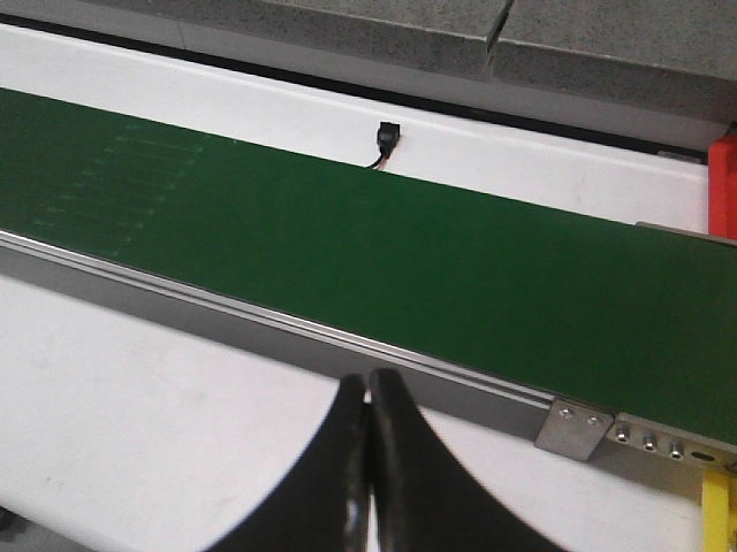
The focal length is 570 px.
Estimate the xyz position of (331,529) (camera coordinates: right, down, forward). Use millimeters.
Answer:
(-4, 30, 64)

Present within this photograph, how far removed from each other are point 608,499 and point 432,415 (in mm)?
119

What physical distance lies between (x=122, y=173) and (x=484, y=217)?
11.39 inches

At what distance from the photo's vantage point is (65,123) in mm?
506

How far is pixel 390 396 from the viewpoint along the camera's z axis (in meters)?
0.100

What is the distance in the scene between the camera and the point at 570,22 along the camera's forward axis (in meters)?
0.523

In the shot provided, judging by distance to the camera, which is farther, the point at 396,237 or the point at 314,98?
the point at 314,98

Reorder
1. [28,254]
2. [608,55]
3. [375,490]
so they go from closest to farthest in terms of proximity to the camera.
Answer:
[375,490], [28,254], [608,55]

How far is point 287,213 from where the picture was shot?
16.69 inches

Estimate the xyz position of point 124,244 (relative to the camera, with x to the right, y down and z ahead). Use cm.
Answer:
(-17.3, -1.3, 41.2)

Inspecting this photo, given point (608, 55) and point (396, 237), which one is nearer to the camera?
point (396, 237)

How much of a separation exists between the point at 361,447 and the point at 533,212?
1.171 ft

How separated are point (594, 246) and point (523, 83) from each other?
0.213 meters

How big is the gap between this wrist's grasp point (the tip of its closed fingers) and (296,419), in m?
0.295

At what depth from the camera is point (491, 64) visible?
0.534 meters

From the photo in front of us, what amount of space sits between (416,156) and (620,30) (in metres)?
0.211

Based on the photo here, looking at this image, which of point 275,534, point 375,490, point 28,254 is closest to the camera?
point 275,534

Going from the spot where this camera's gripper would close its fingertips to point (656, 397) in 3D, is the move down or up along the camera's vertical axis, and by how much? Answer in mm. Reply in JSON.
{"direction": "down", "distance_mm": 44}

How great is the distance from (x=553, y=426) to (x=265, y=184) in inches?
10.60

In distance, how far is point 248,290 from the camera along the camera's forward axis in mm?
381

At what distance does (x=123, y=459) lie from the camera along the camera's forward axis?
38.3cm

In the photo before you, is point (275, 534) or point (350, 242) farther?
point (350, 242)

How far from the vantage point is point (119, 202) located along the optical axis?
440mm

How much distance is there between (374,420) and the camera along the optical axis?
0.302 ft

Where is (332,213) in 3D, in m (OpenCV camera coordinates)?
(-0.025, -0.037, 0.422)

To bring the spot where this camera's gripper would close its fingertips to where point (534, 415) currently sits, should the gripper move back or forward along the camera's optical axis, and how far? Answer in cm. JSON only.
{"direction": "forward", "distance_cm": 23.2}

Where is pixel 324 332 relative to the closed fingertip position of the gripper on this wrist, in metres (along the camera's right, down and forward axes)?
(-0.029, 0.013, 0.249)
